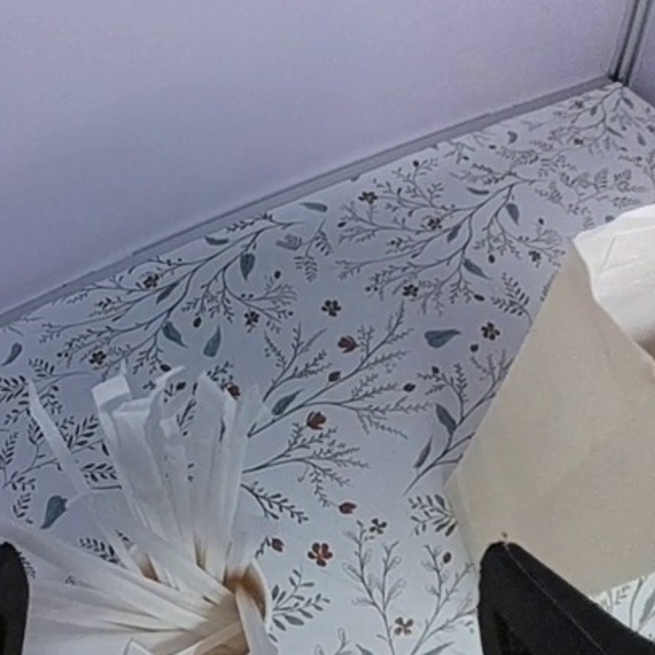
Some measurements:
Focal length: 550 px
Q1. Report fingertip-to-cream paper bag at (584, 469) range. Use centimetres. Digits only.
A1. 15.5

